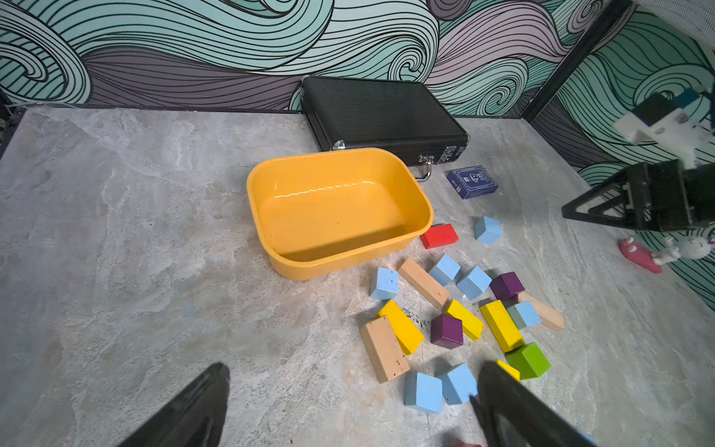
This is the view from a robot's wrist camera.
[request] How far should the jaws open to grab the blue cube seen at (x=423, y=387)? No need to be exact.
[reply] 4 centimeters
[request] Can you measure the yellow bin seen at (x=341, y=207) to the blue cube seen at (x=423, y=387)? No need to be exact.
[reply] 26 centimeters
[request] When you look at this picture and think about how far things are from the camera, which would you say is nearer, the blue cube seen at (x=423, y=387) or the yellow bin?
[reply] the blue cube
